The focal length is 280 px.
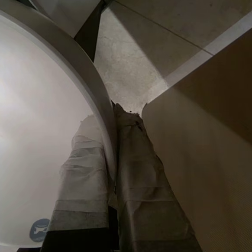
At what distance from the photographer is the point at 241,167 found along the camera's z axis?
348 mm

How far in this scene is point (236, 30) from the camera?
63.5 centimetres

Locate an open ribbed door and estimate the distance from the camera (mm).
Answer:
(241, 181), 331 mm

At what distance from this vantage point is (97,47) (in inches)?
26.04

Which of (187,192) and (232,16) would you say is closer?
(187,192)

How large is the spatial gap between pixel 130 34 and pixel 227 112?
309 millimetres

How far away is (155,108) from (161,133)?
110mm

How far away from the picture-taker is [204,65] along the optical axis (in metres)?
0.618

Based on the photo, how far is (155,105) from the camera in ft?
2.152

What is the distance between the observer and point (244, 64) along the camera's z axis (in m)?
0.508

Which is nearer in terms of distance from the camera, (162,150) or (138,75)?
(162,150)

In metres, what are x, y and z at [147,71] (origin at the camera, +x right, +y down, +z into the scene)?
(0.048, -0.130, 0.688)

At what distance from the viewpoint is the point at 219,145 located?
407 millimetres

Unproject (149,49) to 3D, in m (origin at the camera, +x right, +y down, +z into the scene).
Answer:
(0.050, -0.176, 0.662)

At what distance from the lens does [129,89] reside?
714 millimetres

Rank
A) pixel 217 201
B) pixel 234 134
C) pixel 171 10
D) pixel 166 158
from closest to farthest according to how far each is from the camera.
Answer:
pixel 217 201 → pixel 234 134 → pixel 166 158 → pixel 171 10

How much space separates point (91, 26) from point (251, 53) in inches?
11.07

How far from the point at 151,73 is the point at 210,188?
1.286 feet
